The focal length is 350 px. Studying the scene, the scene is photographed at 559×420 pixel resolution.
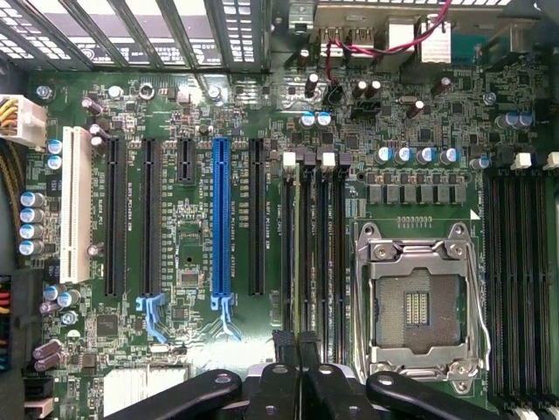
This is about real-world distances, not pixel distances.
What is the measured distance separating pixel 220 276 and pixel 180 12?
132 millimetres

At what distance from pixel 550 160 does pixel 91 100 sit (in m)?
0.267

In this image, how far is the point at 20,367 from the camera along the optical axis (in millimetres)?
177

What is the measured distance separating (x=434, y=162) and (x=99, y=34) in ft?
0.648

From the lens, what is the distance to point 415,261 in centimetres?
20.2

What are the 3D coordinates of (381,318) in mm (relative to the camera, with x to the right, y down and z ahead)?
(61, 62, 203)

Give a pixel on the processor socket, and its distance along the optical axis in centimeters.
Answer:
[417,302], 20.4 centimeters

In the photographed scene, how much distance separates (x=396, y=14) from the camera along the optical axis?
0.181 meters

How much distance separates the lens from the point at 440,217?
209 millimetres

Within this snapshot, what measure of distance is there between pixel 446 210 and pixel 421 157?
0.120 feet

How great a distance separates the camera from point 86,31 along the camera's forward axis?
166mm

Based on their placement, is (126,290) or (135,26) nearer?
(135,26)

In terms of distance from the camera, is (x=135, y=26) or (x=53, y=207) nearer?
(x=135, y=26)

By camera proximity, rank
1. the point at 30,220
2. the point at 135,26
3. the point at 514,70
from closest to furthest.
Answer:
1. the point at 135,26
2. the point at 30,220
3. the point at 514,70

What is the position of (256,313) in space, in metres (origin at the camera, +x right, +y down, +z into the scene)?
(-0.013, 0.059, 0.202)

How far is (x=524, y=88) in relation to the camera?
216mm

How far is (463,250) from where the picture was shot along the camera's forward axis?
8.08 inches

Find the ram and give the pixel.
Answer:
[297, 254]

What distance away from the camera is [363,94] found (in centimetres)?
20.8
